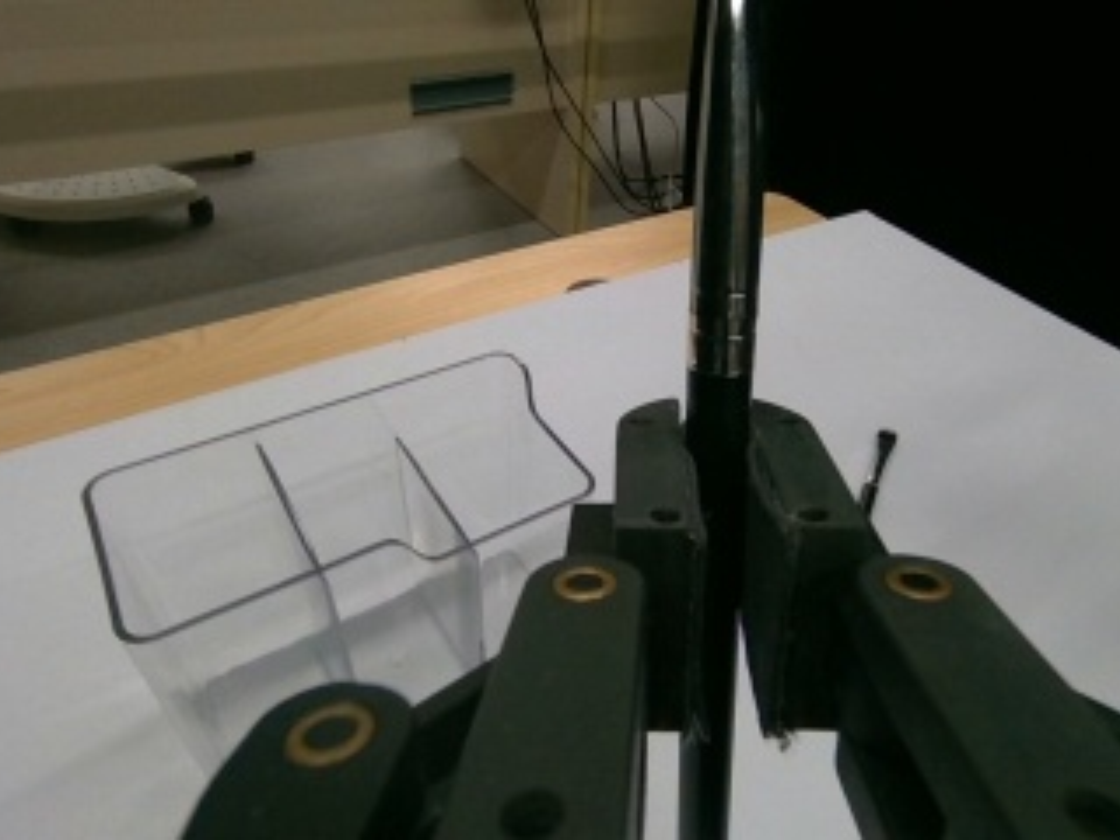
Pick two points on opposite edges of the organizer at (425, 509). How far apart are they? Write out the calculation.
Actual span ≈ 12.8 cm
Edges: (116, 635), (590, 476)
Apparent span = √((590 - 116)² + (635 - 476)²) = 500 px
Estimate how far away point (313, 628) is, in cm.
19.6
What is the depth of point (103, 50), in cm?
109.4
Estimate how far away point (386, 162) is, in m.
2.062
